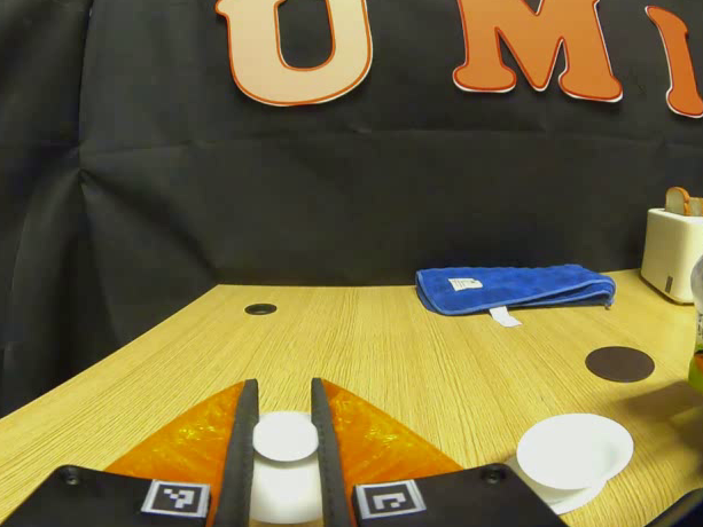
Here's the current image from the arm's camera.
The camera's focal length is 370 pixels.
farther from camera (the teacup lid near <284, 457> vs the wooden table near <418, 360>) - the wooden table
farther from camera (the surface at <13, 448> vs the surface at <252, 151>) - the surface at <252, 151>
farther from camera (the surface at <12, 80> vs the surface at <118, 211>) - the surface at <118, 211>
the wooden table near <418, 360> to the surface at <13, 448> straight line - 0.46 m
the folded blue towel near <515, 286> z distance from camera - 0.61 m
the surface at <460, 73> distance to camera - 0.56 m
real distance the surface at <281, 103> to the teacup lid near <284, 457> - 0.65 m
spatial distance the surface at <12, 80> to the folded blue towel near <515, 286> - 0.96 m
